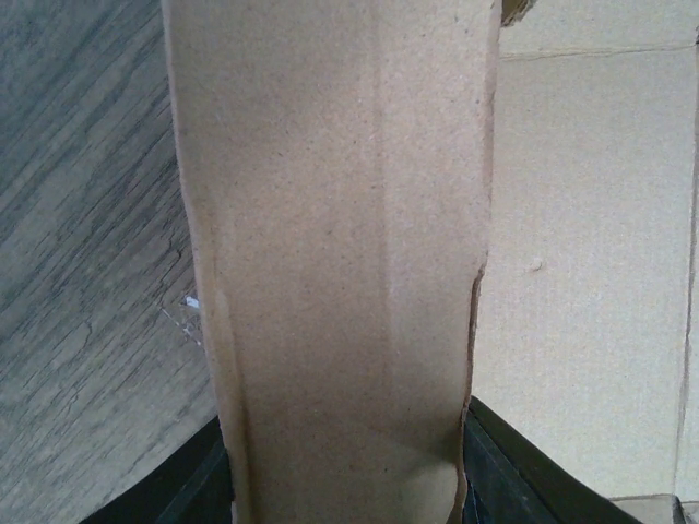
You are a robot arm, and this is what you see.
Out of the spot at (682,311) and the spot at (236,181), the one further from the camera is the spot at (682,311).
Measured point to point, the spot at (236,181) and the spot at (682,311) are 7 in apart.
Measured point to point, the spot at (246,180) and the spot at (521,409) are 6 in apart.
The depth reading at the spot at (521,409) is 7 in.
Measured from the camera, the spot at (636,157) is 6 in away.
